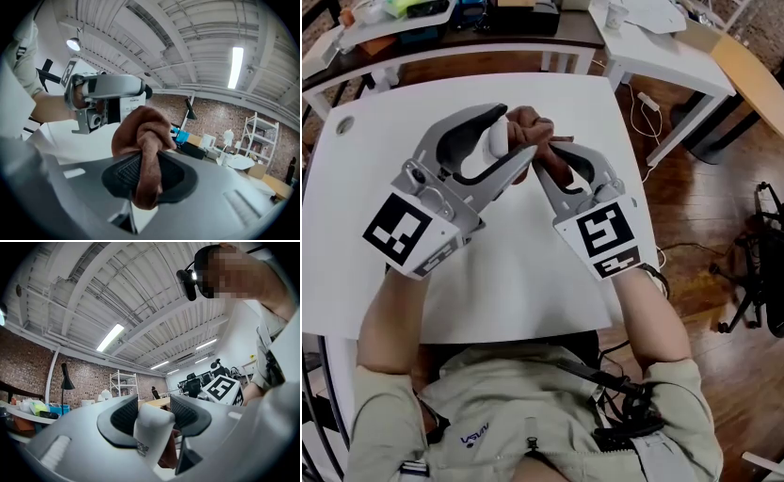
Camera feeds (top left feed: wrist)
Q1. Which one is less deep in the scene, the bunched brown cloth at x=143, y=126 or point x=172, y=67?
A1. The bunched brown cloth at x=143, y=126.

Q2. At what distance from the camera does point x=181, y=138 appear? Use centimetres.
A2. 87.1cm.

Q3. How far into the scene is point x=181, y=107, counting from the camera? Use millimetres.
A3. 2936mm.

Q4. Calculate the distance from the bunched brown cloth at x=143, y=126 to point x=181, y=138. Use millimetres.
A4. 912mm.

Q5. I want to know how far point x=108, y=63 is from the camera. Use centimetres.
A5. 310.0cm.

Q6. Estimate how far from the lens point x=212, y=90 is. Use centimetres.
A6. 214.6cm.

